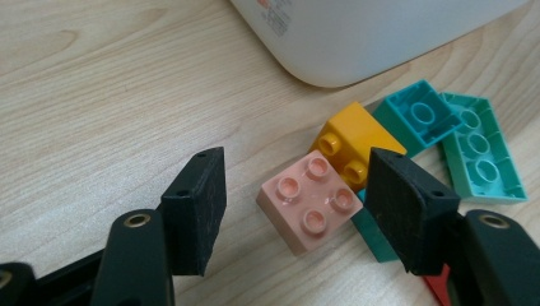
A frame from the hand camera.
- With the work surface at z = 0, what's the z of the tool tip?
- 2.2 centimeters
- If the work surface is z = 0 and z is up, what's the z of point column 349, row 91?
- 0.0 centimeters
